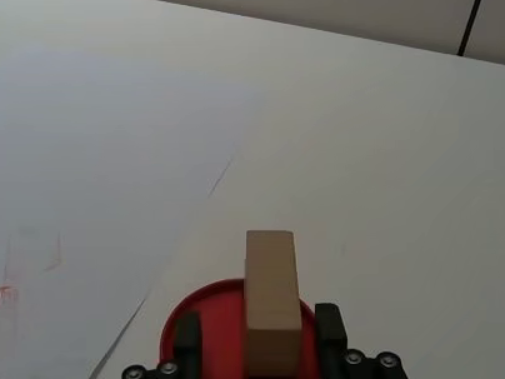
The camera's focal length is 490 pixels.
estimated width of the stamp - 1.9 cm
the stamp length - 5.3 cm
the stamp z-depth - 17.1 cm
